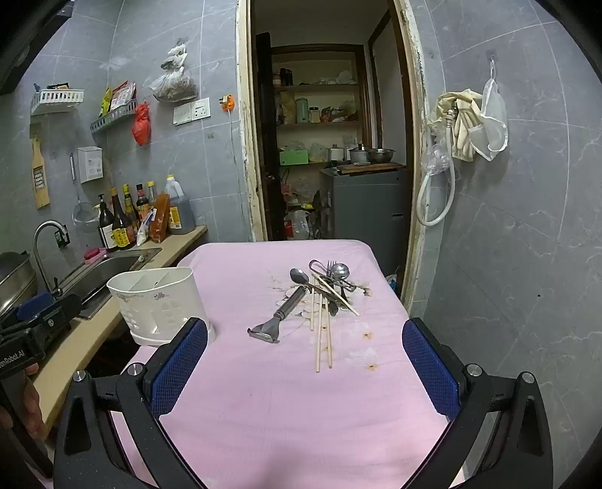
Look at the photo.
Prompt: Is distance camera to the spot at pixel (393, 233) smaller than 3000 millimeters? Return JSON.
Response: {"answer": true}

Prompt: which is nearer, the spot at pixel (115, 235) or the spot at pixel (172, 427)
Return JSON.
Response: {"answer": "spot at pixel (172, 427)"}

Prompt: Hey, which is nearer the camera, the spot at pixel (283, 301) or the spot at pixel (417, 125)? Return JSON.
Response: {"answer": "spot at pixel (283, 301)"}

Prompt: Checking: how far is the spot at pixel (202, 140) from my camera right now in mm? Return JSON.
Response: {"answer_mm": 792}

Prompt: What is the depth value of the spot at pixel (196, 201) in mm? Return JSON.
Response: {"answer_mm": 903}

